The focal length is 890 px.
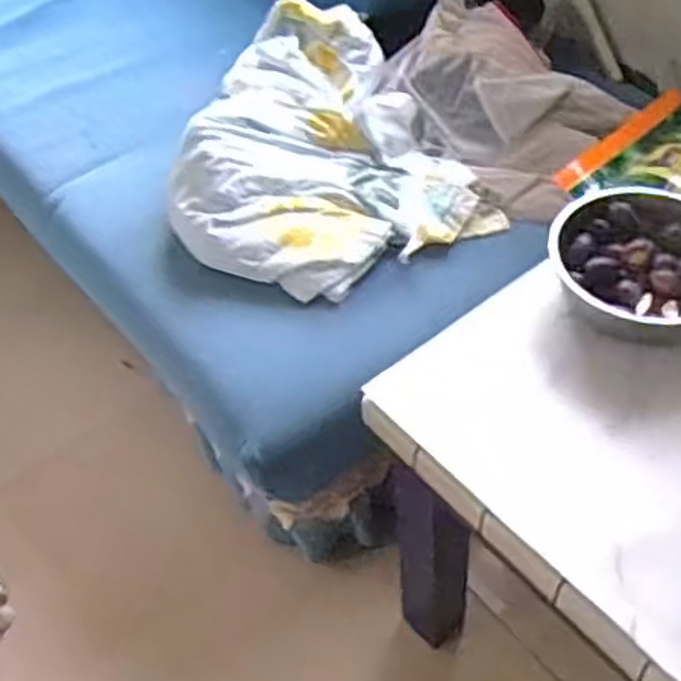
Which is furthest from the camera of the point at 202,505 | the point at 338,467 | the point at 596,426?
the point at 202,505

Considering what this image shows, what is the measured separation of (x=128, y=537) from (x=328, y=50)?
0.87 m

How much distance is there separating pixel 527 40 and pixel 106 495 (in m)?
1.05

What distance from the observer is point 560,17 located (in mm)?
1667

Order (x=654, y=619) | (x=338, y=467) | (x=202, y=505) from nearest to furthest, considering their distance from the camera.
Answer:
(x=654, y=619), (x=338, y=467), (x=202, y=505)

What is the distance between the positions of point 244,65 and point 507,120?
44.3 cm

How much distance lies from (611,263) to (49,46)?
4.014ft

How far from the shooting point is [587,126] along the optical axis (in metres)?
1.39

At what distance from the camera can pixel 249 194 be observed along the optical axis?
4.345 feet

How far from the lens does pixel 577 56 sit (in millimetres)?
1689

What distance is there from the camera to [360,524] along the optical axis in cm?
138.7

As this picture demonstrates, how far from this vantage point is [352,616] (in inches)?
55.92

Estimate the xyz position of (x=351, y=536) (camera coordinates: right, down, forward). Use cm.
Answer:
(1.8, 30.0, 139.7)

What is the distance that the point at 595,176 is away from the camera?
3.898ft

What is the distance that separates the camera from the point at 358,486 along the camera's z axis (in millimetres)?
1359

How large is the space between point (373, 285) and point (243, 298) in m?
0.19

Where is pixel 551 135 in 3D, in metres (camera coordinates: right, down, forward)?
(0.336, -0.327, 1.397)

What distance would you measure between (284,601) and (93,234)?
66.5cm

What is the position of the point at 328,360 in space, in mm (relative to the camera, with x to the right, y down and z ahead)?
(-16, 27, 1276)

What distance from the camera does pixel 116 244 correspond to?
143.3 cm

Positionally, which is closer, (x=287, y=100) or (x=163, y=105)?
(x=287, y=100)

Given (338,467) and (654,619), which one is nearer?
(654,619)

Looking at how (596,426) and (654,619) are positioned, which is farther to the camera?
(596,426)
